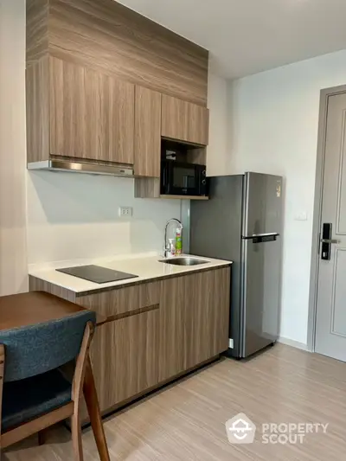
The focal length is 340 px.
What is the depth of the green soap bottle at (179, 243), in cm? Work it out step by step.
Endpoints: (178, 227), (178, 255)
Real span ≈ 25.7 cm
Span in pixels = 255 - 227 = 28 px
Depth = focal length × real span / span in pixels = 340 × 25.7 / 28 = 312.1 cm
